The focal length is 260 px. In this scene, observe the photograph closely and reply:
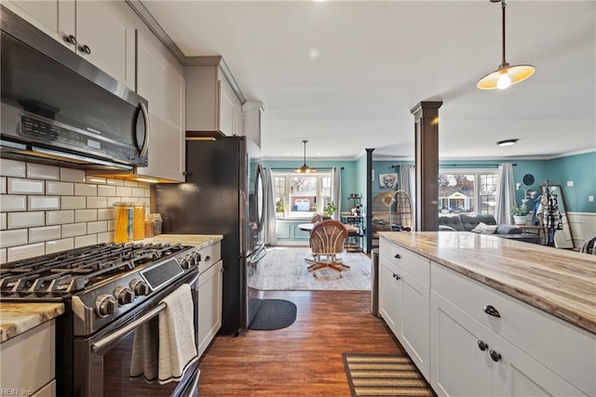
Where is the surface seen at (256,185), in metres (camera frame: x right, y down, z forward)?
(-0.41, -0.13, 2.57)

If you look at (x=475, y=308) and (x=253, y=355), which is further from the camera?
(x=253, y=355)

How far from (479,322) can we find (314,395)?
107 cm

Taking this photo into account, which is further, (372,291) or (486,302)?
(372,291)

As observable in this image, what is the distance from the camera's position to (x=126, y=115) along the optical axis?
1.40m

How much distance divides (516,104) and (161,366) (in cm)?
414

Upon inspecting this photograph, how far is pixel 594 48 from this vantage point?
1926 mm

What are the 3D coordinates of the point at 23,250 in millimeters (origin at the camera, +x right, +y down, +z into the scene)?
(-1258, 239, 1182)

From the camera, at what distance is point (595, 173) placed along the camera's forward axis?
5887 millimetres

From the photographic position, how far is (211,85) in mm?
2170

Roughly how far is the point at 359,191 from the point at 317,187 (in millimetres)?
1272

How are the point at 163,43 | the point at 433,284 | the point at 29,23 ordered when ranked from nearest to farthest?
the point at 29,23, the point at 433,284, the point at 163,43

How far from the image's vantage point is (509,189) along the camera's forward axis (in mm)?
7039

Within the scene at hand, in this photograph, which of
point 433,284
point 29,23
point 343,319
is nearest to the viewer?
point 29,23

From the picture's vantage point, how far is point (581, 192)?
620 cm

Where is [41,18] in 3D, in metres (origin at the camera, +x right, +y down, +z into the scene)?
(-1.00, -0.70, 1.00)

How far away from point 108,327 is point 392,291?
197 centimetres

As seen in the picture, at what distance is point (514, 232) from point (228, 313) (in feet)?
18.8

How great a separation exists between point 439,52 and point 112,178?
2.54m

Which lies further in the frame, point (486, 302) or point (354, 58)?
point (354, 58)

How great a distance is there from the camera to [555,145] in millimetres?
5645

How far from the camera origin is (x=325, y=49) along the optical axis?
1938 mm

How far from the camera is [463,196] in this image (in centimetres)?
739
